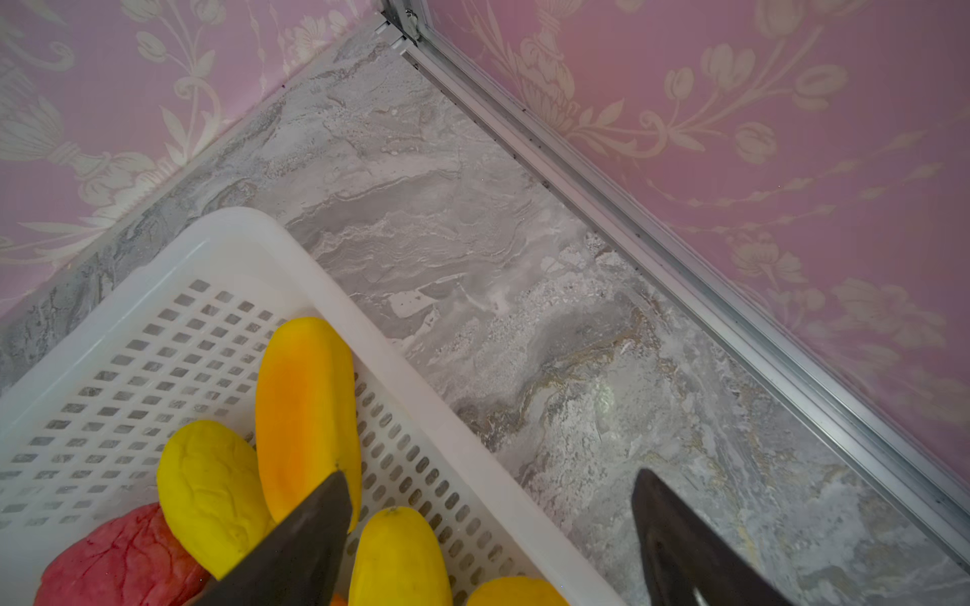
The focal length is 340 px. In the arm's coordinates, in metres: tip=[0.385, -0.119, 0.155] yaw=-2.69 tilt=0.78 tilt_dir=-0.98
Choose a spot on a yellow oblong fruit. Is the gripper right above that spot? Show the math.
Yellow oblong fruit: pixel (399, 566)
Where the gripper would land: (497, 468)
Offset right in the image ≈ -0.058 m
Offset up in the image ≈ -0.052 m
Image right, in the arm's axes = (cos(yaw), sin(yaw)) = (cos(-2.69), sin(-2.69)) = (-0.900, -0.436)
Image up, in the arm's axes = (-sin(yaw), cos(yaw)) = (0.436, -0.900)
Move = offset right × image right + offset up × image up = -0.058 × (-0.900, -0.436) + (-0.052) × (0.436, -0.900) = (0.030, 0.072) m
Goal = tip + move = (0.385, -0.119) + (0.030, 0.072) = (0.415, -0.047) m
Distance to move = √(0.030² + 0.072²) = 0.078 m
Lined up (within 0.02 m)? 0.078 ≥ 0.02, so no
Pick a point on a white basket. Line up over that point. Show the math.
White basket: pixel (156, 364)
Where the gripper would land: (497, 468)
Offset right in the image ≈ -0.196 m
Offset up in the image ≈ 0.044 m
Image right, in the arm's axes = (cos(yaw), sin(yaw)) = (cos(-2.69), sin(-2.69)) = (-0.900, -0.436)
Image up, in the arm's axes = (-sin(yaw), cos(yaw)) = (0.436, -0.900)
Move = offset right × image right + offset up × image up = -0.196 × (-0.900, -0.436) + 0.044 × (0.436, -0.900) = (0.196, 0.046) m
Goal = tip + move = (0.385, -0.119) + (0.196, 0.046) = (0.581, -0.073) m
Distance to move = √(0.196² + 0.046²) = 0.201 m
Lined up already (within 0.02 m)? 0.201 ≥ 0.02, so no
